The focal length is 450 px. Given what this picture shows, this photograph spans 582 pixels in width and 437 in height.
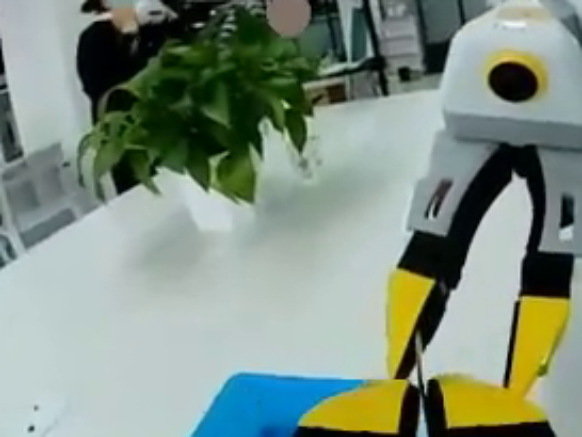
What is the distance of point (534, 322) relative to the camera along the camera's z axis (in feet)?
0.50

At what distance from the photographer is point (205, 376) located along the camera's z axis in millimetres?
396

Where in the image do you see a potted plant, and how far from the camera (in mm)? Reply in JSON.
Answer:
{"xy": [207, 101], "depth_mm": 569}

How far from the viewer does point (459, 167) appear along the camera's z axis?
8.27 inches

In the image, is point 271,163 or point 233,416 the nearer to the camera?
point 233,416

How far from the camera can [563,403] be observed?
24.1cm

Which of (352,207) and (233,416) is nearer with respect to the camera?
(233,416)

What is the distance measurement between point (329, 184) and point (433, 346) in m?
0.52

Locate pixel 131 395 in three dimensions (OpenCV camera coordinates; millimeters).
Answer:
(-162, 167, 390)

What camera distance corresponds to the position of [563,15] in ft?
0.53

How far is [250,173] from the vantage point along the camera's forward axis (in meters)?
0.62

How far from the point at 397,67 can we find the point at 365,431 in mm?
5839

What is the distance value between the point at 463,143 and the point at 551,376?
7.40 inches

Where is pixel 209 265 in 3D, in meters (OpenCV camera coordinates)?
(-0.116, 0.066, 0.627)

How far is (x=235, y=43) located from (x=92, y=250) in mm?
481

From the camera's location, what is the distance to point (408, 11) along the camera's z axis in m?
5.05

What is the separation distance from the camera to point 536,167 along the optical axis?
0.19 m

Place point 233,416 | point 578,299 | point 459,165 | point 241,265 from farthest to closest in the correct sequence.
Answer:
1. point 241,265
2. point 578,299
3. point 233,416
4. point 459,165
